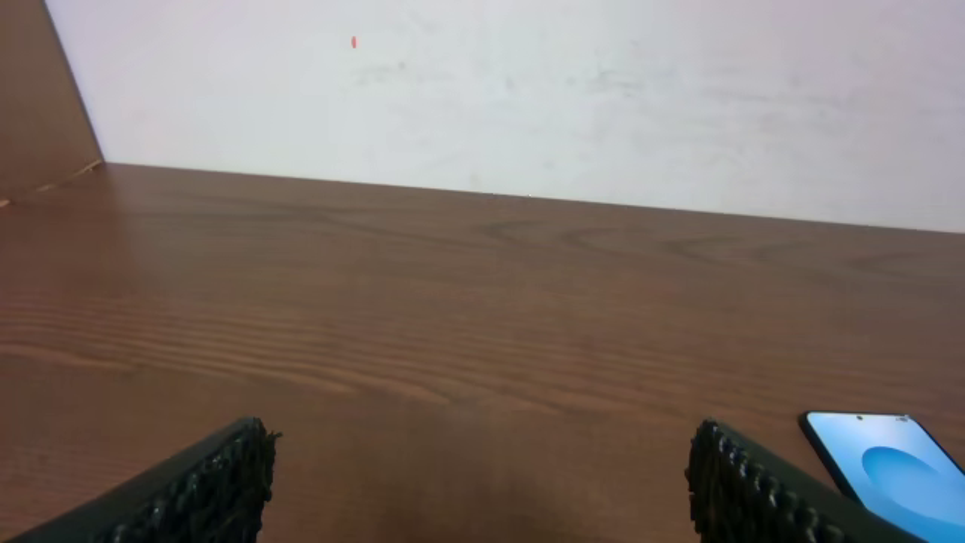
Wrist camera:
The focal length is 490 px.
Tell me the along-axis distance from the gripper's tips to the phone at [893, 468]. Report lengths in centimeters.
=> 13.7 cm
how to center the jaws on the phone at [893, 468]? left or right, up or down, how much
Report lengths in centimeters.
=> 24.2 cm to the right, then 15.9 cm down
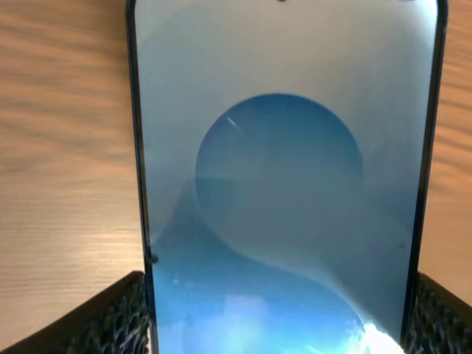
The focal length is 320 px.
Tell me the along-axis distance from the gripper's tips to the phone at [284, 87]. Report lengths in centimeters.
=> 0.9 cm
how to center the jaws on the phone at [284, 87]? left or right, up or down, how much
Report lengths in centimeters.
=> 0.2 cm to the right, then 5.8 cm up
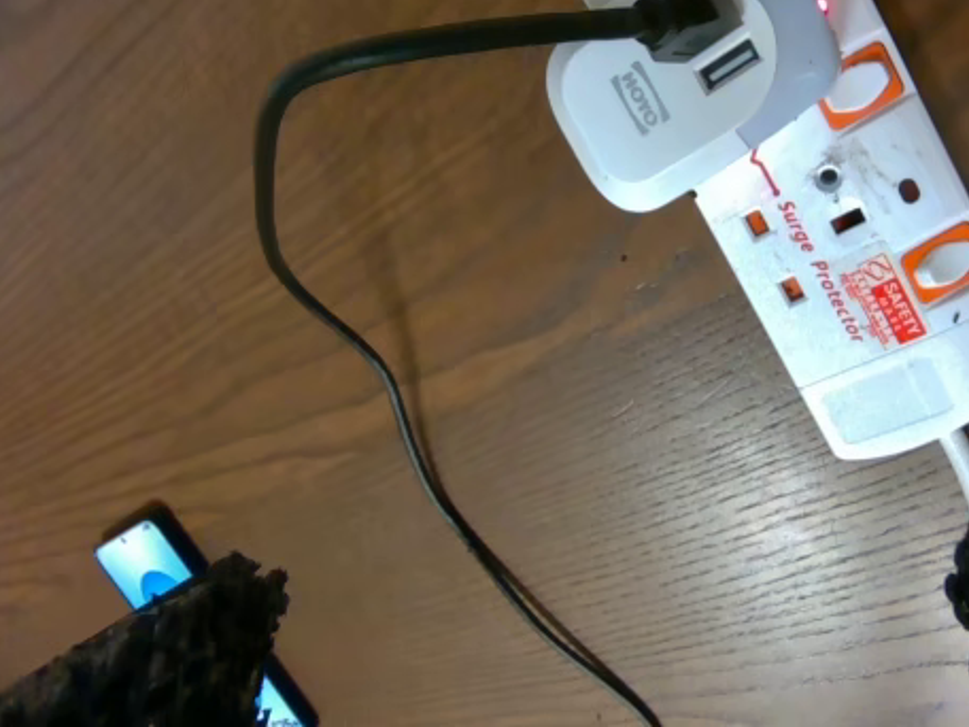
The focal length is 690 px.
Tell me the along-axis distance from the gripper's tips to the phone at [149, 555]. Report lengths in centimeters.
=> 22.7 cm
